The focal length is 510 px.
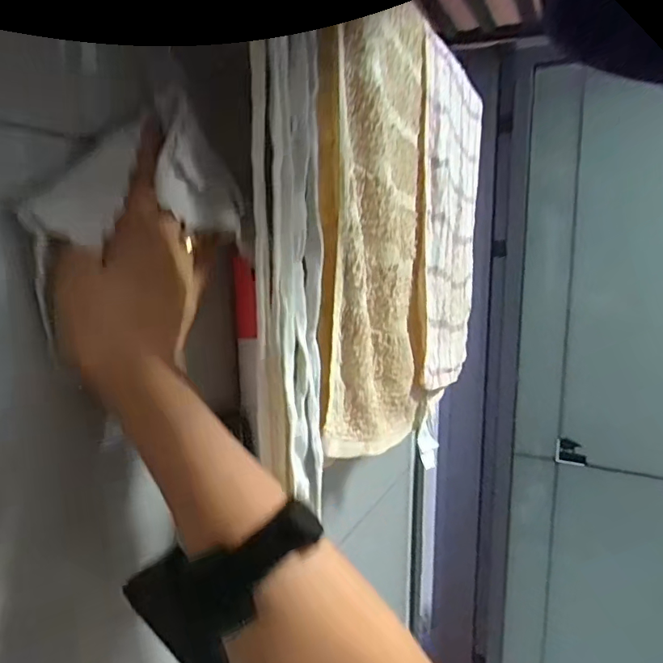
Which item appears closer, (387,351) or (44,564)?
(44,564)

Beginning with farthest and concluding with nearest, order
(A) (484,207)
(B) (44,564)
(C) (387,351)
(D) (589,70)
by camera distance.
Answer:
(A) (484,207) → (D) (589,70) → (C) (387,351) → (B) (44,564)

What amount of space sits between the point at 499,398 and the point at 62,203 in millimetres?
1480

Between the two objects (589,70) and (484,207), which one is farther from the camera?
(484,207)

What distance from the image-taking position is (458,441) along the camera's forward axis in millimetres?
1660

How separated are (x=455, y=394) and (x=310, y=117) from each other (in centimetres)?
146.1

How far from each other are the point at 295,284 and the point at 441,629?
71.36 inches

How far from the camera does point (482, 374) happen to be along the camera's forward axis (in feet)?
5.18

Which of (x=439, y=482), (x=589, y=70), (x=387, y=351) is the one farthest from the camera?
(x=439, y=482)

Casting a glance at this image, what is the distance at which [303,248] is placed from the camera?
0.29 meters

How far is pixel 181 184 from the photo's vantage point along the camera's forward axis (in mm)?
308

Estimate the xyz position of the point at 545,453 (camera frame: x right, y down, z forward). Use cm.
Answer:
(63.4, 36.3, 151.3)

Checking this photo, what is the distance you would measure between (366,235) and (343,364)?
0.10 m

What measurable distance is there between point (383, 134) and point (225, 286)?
5.97 inches

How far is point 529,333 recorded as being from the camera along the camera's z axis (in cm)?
159.2

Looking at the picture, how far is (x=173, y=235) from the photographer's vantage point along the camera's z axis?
1.002 ft

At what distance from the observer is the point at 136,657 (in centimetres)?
32.0

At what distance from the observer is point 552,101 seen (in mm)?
1398

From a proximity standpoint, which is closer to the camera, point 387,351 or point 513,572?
point 387,351

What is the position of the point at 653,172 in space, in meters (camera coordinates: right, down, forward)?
(0.605, -0.299, 0.959)

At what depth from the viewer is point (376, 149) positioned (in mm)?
348

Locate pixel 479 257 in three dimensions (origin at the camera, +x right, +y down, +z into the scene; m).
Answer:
(0.439, -0.220, 1.517)

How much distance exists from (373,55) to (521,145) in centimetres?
114.2
